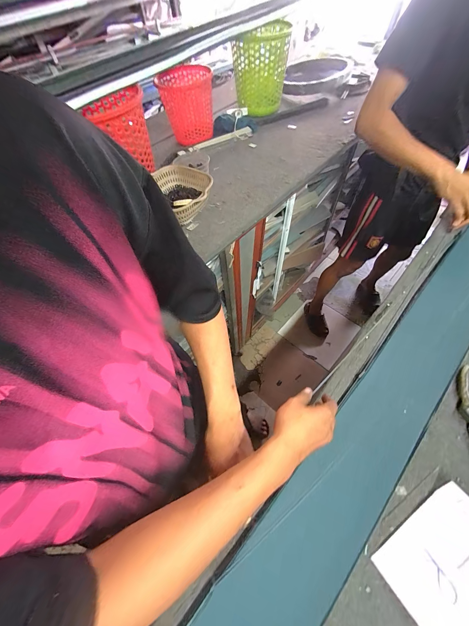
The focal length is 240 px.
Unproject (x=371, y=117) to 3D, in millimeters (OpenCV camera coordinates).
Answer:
(366, -519, 648)

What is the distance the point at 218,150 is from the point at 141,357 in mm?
914

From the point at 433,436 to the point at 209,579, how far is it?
483 millimetres

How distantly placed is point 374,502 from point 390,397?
0.20 meters

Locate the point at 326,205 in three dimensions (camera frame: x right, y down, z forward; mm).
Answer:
(494, -579, 1309)

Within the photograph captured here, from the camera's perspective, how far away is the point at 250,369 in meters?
1.56

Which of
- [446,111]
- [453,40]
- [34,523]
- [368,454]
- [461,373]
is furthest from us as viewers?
[446,111]

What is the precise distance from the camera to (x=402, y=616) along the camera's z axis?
0.36 m

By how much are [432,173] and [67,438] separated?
0.95 metres

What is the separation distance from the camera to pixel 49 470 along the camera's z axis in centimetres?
22.4

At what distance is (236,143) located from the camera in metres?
0.93

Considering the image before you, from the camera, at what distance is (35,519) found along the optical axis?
21.8 centimetres

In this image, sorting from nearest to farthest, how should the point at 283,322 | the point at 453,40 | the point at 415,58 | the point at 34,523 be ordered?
the point at 34,523 < the point at 453,40 < the point at 415,58 < the point at 283,322

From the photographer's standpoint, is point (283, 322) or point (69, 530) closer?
point (69, 530)

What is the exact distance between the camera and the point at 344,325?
1.67 meters

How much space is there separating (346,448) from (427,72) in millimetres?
1024

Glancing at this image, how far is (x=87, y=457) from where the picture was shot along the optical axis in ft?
0.83

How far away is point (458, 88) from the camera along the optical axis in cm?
70.6

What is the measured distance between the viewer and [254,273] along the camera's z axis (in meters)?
1.02

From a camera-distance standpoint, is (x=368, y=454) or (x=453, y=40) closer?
(x=368, y=454)

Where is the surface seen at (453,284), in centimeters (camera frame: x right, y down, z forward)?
(60.1, -7.9, 66.9)

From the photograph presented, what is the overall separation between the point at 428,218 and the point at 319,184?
0.47 meters

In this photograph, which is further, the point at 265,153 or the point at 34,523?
the point at 265,153
